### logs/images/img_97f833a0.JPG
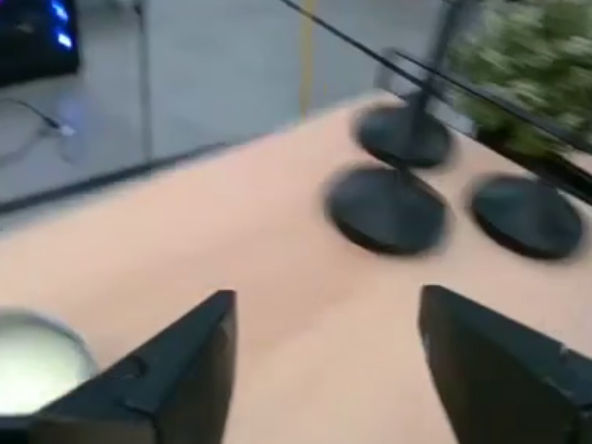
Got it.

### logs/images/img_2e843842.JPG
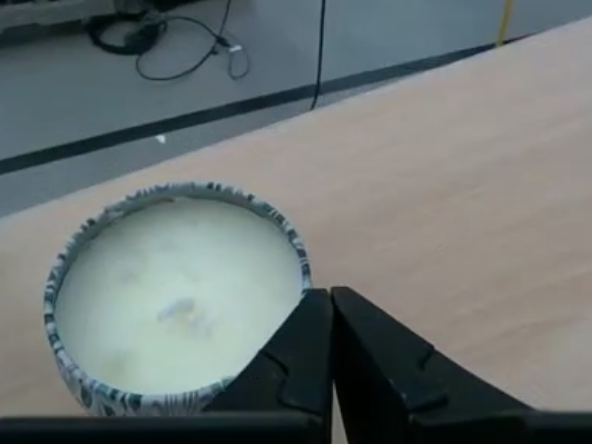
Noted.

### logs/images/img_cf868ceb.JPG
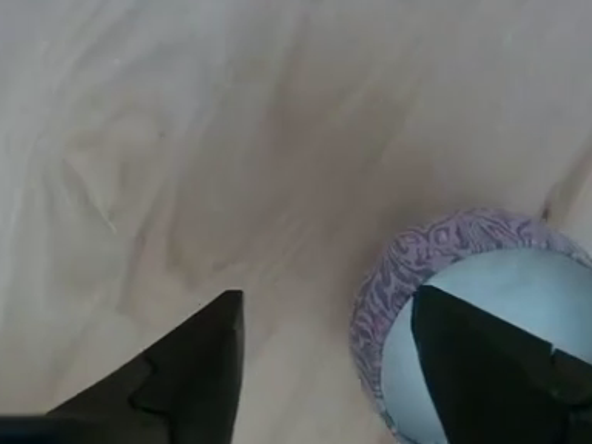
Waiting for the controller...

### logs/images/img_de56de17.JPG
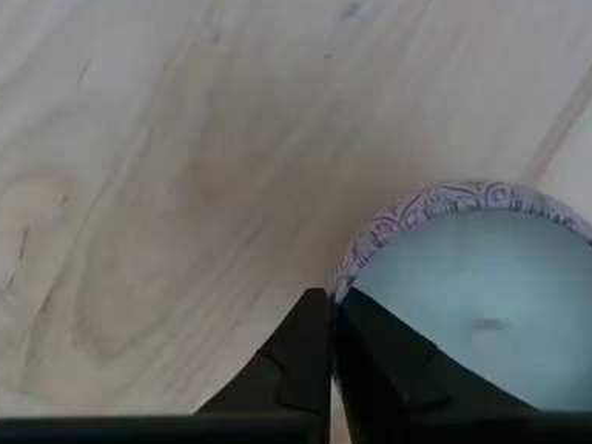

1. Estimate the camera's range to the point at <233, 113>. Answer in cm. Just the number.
12.1
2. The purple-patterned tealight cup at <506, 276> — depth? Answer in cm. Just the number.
11.9
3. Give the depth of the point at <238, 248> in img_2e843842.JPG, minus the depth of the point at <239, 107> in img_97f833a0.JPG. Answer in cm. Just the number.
-214.9
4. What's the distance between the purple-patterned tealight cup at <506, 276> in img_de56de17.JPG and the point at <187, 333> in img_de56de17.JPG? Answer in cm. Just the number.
8.1
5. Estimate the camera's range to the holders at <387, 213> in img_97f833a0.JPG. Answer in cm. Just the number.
25.3
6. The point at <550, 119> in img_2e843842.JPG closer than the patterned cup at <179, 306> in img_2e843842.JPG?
no
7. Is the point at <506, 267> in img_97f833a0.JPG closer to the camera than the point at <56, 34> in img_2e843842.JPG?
yes
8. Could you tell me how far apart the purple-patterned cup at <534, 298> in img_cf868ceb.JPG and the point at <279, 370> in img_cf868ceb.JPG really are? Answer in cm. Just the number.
7.5
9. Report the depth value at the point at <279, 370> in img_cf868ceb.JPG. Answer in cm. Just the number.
15.3
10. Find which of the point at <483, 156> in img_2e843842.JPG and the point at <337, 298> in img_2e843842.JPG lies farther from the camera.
point at <483, 156> in img_2e843842.JPG
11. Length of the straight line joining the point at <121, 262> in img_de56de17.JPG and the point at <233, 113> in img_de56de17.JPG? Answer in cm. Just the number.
4.7
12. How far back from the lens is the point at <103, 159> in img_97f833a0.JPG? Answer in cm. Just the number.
181.9
